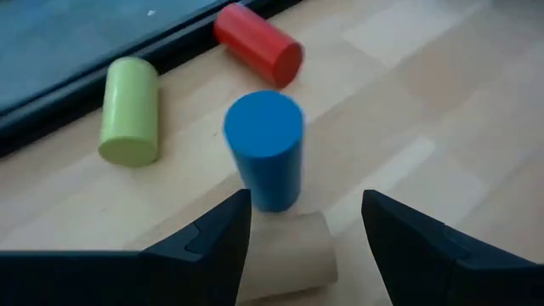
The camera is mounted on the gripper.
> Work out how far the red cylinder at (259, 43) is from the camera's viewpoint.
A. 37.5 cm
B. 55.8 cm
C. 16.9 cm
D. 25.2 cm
C.
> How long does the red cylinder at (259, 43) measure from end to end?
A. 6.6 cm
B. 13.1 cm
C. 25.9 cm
A.
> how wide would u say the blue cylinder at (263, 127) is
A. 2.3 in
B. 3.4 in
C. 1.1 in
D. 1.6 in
C.
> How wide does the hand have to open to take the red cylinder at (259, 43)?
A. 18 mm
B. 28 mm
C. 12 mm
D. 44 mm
B.
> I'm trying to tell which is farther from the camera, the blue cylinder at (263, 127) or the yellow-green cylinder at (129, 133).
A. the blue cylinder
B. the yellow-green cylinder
B.
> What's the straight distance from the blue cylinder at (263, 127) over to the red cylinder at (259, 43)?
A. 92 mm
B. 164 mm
A.
